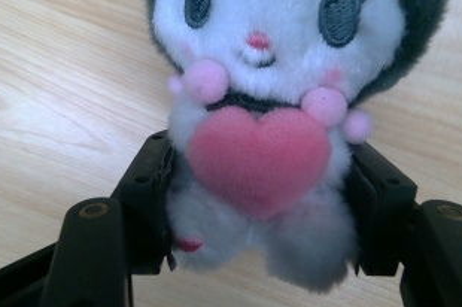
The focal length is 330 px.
1. Grasp planning: width of the pink heart?
0.03 metres
2. depth from camera for the plush toy
0.07 metres
3. How far does the pink heart lie from the point of view of this shot?
0.07 metres
